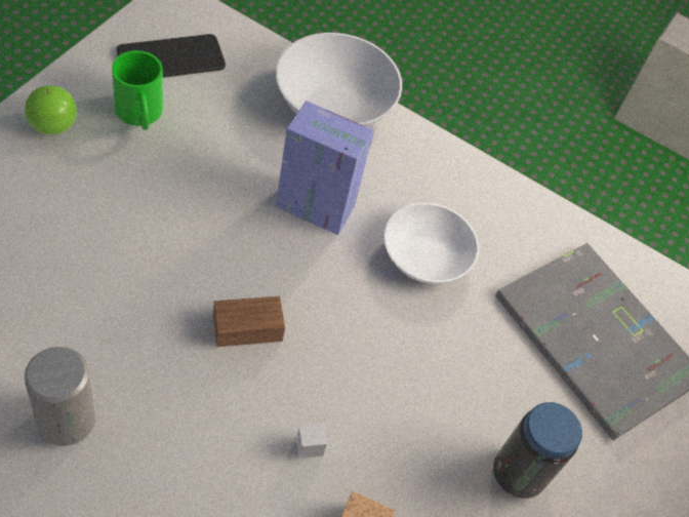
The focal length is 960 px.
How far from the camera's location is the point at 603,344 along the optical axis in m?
1.262

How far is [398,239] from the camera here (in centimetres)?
131.7

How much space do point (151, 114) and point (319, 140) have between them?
0.303 m

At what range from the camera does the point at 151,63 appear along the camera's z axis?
1355mm

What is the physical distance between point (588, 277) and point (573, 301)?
0.158 ft

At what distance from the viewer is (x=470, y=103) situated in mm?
2384

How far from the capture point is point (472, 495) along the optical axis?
1.133 m

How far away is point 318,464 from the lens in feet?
3.696

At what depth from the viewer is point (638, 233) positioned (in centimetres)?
222.7

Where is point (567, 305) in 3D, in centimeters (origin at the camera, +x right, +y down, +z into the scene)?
(29.9, 6.3, 128.9)

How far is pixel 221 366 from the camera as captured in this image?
117.9 centimetres

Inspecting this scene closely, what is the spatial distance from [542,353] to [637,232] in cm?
107.5

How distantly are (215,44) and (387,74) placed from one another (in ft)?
0.882

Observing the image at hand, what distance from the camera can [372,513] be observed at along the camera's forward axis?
1056 mm

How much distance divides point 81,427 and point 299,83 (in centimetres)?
63.3

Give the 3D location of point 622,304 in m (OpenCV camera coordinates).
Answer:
(0.378, 0.062, 1.303)

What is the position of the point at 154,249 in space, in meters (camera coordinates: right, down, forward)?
(-0.250, -0.011, 1.260)
